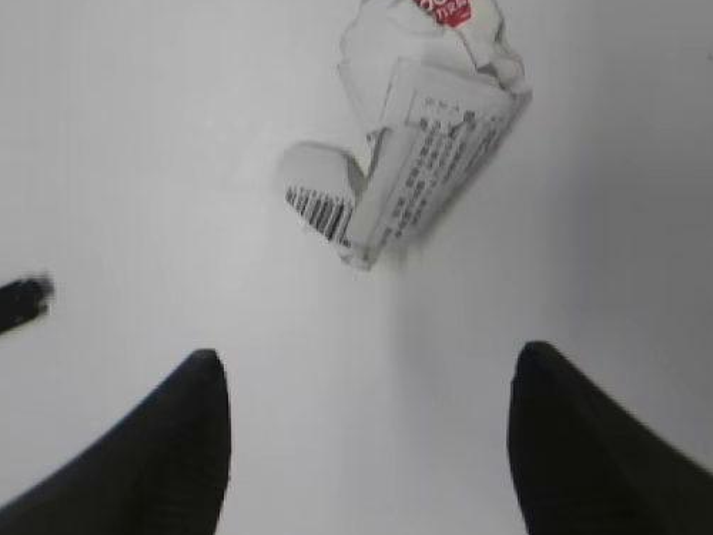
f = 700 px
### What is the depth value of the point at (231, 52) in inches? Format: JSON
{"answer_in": 8.1}

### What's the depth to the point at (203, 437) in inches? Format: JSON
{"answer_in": 4.1}

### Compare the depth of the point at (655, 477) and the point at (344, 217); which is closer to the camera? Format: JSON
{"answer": "point at (655, 477)"}

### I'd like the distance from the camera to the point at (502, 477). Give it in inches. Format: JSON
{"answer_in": 9.1}

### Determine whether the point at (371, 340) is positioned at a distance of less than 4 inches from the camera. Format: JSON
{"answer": false}

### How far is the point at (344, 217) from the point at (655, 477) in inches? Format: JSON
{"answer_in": 5.6}

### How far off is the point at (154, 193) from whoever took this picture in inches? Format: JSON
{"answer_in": 8.5}

